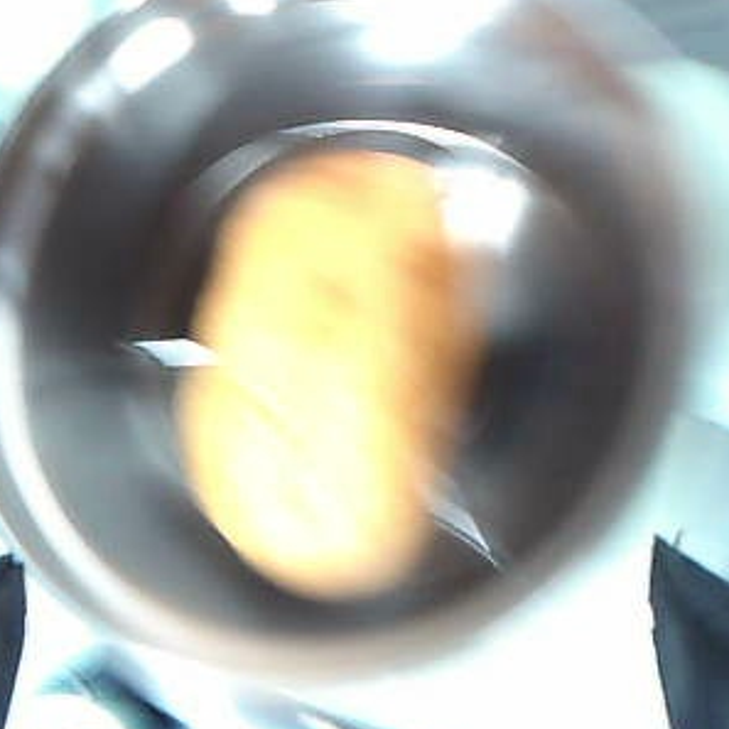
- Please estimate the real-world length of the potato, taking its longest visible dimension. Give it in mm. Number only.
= 90
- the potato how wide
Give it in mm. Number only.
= 58
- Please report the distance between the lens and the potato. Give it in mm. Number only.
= 215
